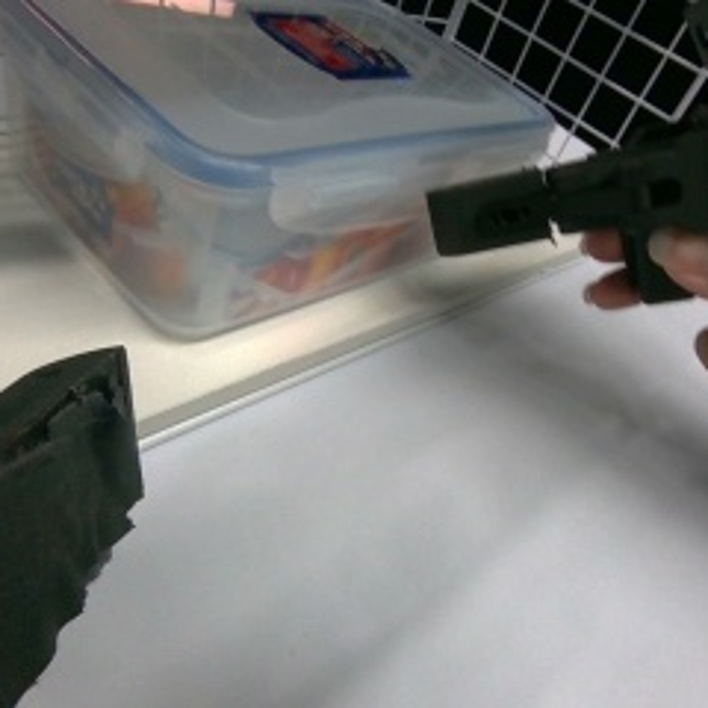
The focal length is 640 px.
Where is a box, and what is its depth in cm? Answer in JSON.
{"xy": [243, 131], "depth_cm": 17.7}
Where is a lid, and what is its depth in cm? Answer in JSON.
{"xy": [275, 81], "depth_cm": 20.5}
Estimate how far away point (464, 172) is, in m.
0.241
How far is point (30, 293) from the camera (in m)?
0.195
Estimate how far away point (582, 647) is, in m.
0.190
